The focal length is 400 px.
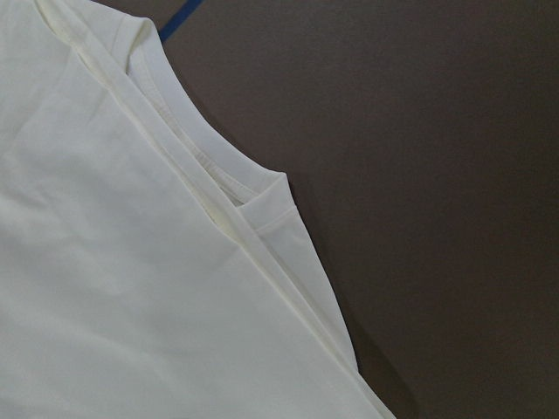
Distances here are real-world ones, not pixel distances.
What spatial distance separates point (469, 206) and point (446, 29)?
0.10 meters

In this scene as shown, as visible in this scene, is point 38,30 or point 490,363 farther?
point 38,30

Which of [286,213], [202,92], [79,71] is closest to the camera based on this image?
[286,213]

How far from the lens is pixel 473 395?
0.23 metres

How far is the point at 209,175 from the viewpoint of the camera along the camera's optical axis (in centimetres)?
28.2

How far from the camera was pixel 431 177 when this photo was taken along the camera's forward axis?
237 millimetres

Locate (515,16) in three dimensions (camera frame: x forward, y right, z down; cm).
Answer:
(22.5, 13.2, -10.8)

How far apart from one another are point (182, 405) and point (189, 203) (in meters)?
0.14

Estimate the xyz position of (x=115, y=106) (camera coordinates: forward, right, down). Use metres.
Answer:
(0.309, -0.126, -0.078)

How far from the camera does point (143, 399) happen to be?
0.973 ft

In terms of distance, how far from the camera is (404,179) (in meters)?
0.24

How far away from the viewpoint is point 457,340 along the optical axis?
22.9 cm

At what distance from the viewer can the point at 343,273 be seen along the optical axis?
252mm

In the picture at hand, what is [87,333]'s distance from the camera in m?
0.32

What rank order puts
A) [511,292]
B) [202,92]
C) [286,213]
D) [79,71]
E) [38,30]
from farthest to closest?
[38,30], [79,71], [202,92], [286,213], [511,292]

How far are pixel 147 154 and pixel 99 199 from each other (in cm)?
5.6

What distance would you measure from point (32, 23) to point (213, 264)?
0.886 ft

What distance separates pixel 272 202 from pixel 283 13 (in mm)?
127

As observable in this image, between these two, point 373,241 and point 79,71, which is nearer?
point 373,241

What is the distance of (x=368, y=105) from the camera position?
250 millimetres

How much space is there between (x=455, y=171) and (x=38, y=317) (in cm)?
33.4

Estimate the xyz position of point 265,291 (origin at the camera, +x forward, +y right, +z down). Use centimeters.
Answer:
(26.8, -1.0, 5.5)

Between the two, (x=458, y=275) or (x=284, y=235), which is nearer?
(x=458, y=275)
